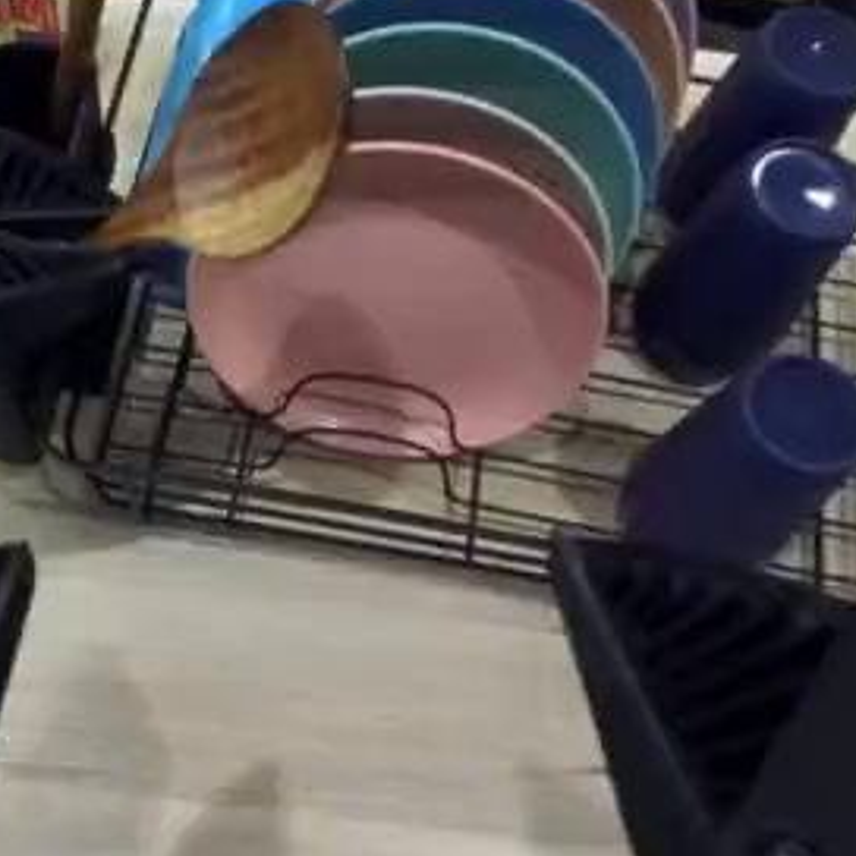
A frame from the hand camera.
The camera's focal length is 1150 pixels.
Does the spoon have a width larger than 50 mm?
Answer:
Yep
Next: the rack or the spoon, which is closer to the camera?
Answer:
The spoon is the nearer one.
